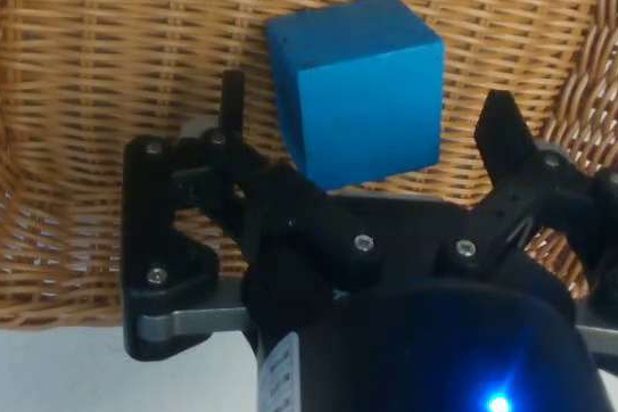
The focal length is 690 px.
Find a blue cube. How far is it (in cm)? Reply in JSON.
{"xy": [357, 66], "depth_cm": 22.2}
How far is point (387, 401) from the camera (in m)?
0.105
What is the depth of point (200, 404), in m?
0.403
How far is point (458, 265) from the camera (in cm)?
13.2
